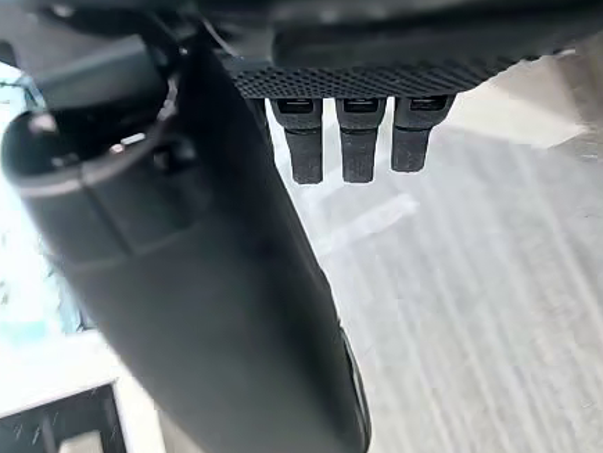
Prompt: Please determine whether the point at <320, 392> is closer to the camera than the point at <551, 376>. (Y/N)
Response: Y

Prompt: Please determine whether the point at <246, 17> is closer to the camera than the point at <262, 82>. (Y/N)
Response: Y

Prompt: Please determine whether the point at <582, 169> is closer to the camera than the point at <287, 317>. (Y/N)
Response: N

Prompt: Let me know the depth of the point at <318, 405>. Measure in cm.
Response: 7.1 cm

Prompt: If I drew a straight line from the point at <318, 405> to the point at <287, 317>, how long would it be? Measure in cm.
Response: 1.9 cm

